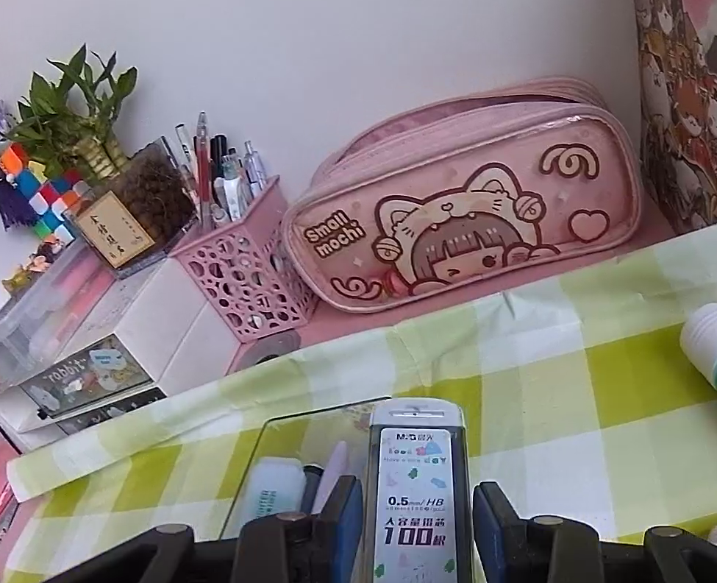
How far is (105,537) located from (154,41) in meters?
0.37

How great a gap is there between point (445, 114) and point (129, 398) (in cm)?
29.3

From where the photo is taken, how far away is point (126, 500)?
0.35m

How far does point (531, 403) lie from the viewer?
0.823ft

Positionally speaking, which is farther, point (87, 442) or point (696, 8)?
point (87, 442)

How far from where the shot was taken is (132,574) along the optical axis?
0.243ft

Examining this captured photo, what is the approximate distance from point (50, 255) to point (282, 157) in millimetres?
204

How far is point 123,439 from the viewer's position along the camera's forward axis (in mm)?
360

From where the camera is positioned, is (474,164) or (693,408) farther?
(474,164)

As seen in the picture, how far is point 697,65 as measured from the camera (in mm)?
204

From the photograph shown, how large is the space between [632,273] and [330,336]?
0.716ft

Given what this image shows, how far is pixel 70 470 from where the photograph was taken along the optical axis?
37.4 cm

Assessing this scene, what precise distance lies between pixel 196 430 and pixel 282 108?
242mm

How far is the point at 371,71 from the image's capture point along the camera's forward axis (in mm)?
370

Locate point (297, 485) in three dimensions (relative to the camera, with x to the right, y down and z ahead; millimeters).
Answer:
(-27, 83, 225)

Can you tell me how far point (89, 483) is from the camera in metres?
0.40

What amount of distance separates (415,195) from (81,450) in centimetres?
30.3

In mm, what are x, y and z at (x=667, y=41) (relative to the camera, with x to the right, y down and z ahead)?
(162, -144, 244)

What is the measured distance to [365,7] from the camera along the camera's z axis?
34.3 centimetres

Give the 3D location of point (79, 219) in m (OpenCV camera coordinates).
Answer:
(-0.223, -0.063, 0.397)

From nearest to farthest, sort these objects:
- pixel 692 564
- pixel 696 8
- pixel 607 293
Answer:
1. pixel 692 564
2. pixel 696 8
3. pixel 607 293

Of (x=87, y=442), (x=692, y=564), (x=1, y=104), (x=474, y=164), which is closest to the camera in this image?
(x=692, y=564)

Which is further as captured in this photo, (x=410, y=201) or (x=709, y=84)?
(x=410, y=201)
